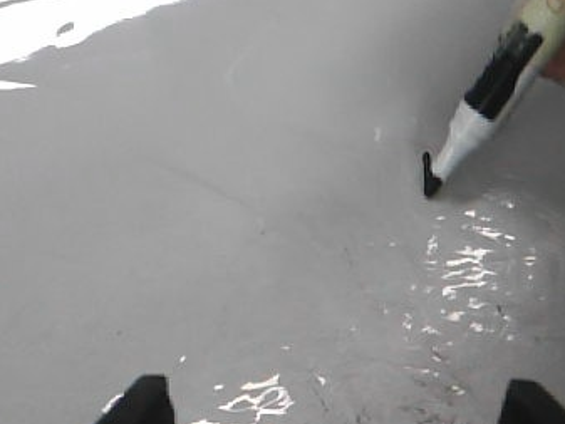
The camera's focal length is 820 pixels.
For this image, determine the depth of the spot at pixel [342, 94]. Give it in millimetres. -> 262 mm
The spot at pixel [520, 178] — depth (millimetres)? -> 277 mm
how much behind the spot at pixel [215, 334] is the spot at pixel [554, 332]
Give it in millimetres. -> 39 mm
